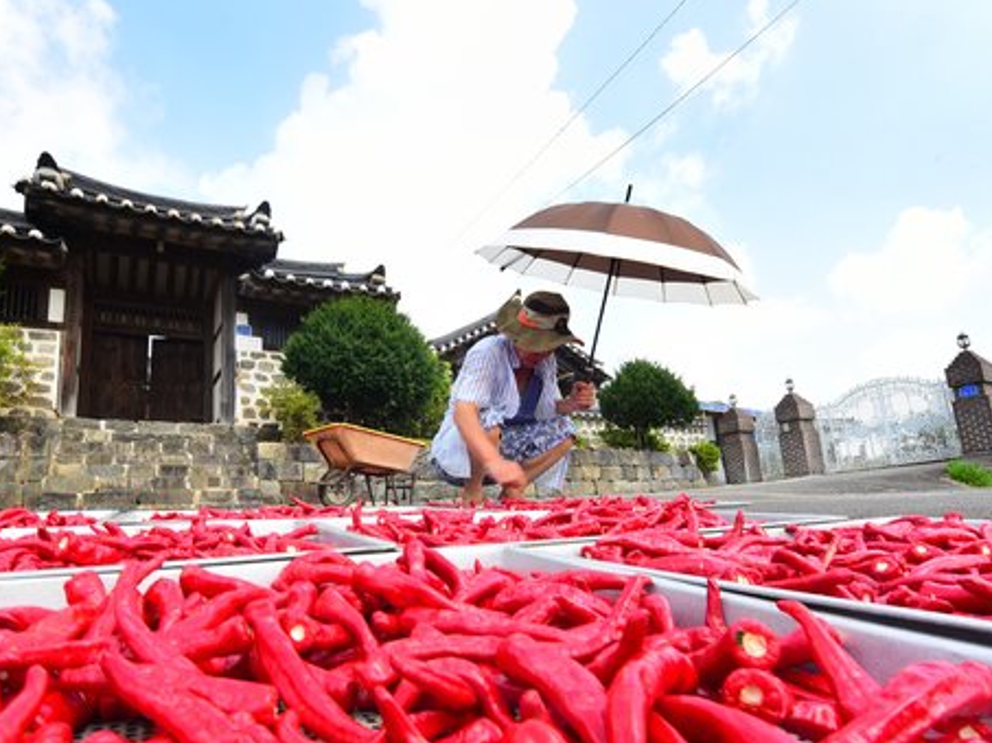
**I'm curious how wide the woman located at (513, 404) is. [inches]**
about 18.7 in

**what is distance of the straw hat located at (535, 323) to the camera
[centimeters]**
about 269.9 cm

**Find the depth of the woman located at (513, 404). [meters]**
about 2.877 m

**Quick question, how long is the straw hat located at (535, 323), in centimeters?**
about 32.1 cm

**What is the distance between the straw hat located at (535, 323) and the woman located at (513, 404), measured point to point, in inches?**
about 13.3 in

